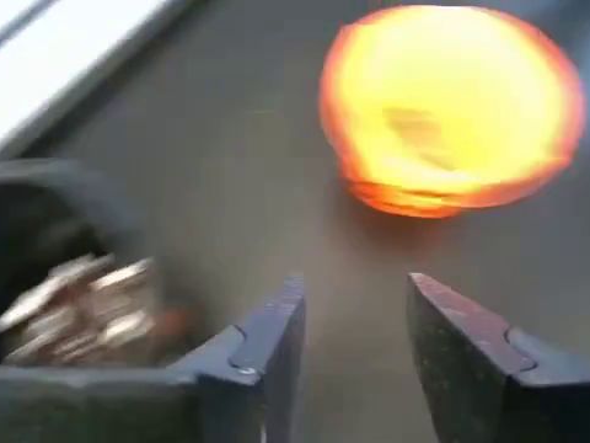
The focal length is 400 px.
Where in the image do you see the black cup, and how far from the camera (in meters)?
(22, 283), 0.287 meters

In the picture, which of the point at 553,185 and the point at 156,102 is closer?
the point at 553,185

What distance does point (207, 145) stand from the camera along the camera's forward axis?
15.49 inches

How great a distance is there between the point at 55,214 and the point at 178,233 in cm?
10.8

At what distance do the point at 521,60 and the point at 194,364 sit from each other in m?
0.326

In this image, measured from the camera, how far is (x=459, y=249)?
35.4 cm

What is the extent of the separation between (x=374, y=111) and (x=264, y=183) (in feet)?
0.430

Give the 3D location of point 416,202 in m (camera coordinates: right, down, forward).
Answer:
(0.089, -0.014, 0.289)

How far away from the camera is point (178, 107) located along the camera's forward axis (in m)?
0.408

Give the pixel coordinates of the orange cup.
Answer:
[451,112]

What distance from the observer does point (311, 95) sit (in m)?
0.409

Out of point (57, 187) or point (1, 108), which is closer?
point (57, 187)

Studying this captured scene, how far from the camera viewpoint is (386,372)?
32.3cm

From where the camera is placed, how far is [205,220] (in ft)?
1.210

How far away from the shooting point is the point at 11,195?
0.252 m

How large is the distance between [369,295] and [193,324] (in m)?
0.152

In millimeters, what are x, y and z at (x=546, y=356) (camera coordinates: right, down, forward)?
(39, 21, 60)

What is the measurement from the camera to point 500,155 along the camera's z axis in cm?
27.3

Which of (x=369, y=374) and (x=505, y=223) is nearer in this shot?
(x=369, y=374)
